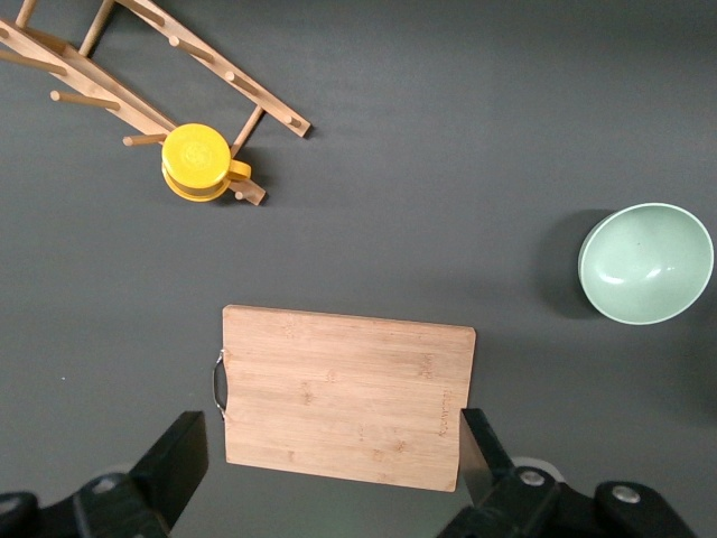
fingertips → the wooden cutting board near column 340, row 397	42.9 centimeters
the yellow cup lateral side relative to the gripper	left
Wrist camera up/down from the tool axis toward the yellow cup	up
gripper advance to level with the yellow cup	29.1 centimeters
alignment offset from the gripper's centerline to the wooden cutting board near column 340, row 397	left 2.0 centimeters; down 13.9 centimeters
